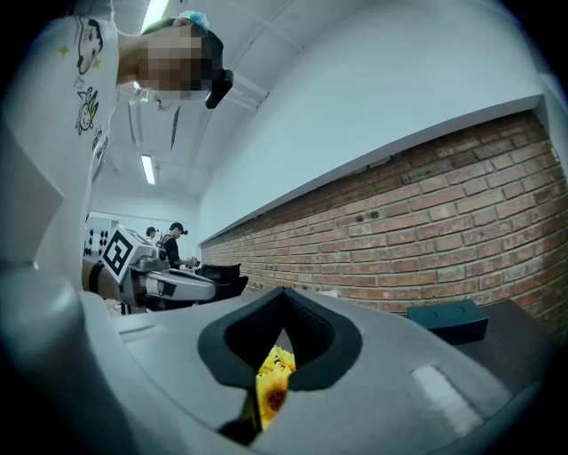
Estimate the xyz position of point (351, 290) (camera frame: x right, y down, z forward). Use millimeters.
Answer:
(319, 317, 564)

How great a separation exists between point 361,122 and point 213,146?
8.289 feet

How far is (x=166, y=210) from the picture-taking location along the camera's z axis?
296.6 cm

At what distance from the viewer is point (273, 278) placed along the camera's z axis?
99.9 centimetres

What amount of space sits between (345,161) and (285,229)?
0.594 metres

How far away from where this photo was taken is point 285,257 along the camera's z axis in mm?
927

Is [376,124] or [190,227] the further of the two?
[190,227]

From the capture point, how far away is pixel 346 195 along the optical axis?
63.7 centimetres

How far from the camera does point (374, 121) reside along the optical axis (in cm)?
41.2

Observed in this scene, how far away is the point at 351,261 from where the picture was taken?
589 mm

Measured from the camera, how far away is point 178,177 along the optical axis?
275.0cm

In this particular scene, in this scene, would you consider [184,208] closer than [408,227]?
No

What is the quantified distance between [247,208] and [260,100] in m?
1.298

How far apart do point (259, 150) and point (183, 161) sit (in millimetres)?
2415

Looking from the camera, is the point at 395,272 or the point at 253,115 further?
the point at 253,115

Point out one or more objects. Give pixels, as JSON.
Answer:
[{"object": "bloom", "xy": [271, 391]}]

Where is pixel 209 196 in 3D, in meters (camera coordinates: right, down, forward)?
(-1.560, -0.550, 2.523)

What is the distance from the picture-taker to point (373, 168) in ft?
1.765
